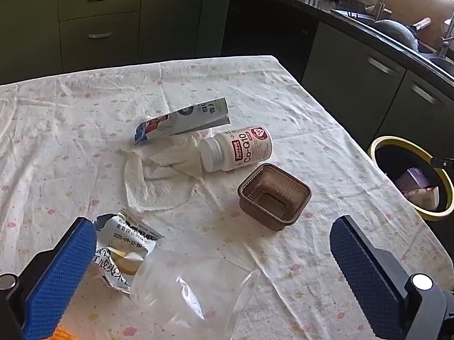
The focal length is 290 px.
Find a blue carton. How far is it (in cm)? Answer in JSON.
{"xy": [184, 126], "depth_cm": 36.2}
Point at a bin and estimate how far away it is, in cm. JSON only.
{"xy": [451, 199], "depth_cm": 43.0}
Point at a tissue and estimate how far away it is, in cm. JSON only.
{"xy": [161, 176], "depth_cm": 33.1}
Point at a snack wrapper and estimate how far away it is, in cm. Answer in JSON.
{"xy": [123, 251], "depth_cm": 23.3}
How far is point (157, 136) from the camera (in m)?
0.358
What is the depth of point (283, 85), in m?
0.556
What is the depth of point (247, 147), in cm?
33.7
